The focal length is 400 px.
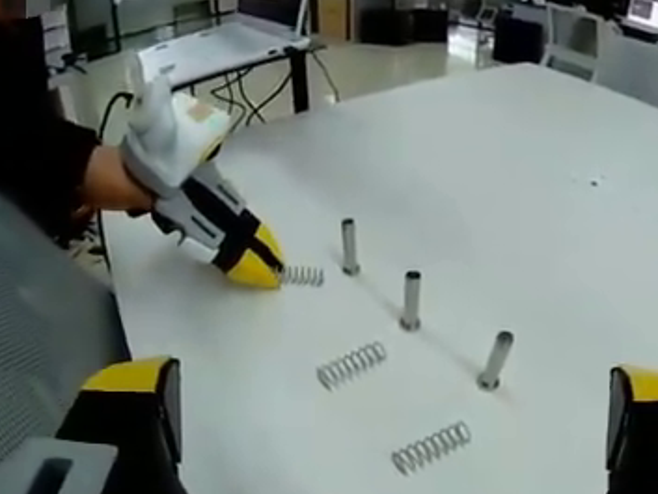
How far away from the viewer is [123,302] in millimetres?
365

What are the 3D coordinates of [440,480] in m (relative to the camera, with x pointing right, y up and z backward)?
(0.066, -0.155, -0.219)

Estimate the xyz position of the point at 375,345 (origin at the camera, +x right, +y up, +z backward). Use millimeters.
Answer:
(36, -80, -310)

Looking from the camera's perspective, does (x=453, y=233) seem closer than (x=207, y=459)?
No

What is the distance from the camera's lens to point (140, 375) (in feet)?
0.330

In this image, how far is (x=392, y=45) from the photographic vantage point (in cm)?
468.9

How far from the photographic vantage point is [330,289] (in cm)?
36.5

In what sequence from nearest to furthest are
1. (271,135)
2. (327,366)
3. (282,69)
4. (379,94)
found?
(327,366)
(271,135)
(379,94)
(282,69)

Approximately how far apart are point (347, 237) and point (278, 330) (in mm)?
102

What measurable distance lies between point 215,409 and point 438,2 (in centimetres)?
601.1

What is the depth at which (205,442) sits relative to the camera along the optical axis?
253 mm

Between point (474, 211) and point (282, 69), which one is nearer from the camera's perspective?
point (474, 211)

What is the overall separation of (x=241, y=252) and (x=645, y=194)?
0.547 meters

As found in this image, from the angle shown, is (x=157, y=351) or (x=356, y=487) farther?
(x=157, y=351)

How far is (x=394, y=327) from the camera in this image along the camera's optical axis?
0.324 metres

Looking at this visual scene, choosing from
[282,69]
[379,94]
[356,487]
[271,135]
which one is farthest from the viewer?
[282,69]

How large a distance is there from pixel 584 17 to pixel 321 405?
2727 millimetres

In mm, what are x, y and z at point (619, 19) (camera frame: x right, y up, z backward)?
(2231, 1739, -2073)

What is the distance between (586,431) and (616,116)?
2.536 feet

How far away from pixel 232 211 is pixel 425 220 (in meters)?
0.213

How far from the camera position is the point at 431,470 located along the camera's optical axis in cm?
22.5

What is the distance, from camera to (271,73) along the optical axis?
11.790 ft

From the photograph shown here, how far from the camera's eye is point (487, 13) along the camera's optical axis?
4684 mm
